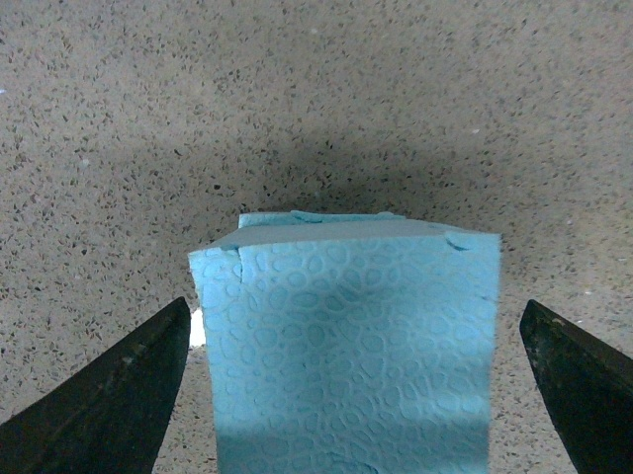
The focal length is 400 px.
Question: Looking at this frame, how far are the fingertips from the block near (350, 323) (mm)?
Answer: 27 mm

